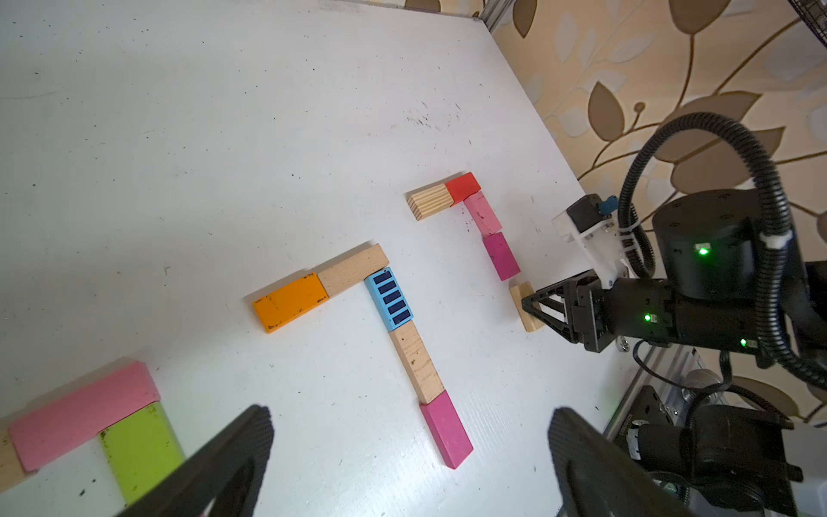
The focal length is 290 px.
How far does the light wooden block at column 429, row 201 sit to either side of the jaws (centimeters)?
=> right by 2.1 cm
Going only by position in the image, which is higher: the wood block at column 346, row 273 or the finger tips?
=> the wood block at column 346, row 273
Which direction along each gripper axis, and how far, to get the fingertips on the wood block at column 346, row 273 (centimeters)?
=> left by 6.6 cm, down by 5.5 cm, forward by 18.7 cm
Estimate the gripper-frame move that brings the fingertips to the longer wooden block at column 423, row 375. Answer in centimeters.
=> right by 1.1 cm, down by 14.0 cm, forward by 14.4 cm
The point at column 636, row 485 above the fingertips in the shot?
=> no
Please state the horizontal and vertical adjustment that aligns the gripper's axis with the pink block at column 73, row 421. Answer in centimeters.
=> left by 20.8 cm, down by 7.5 cm
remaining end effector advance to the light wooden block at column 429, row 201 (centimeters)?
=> 29.7 cm
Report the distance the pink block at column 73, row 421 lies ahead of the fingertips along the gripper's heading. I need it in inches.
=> 2.1 in
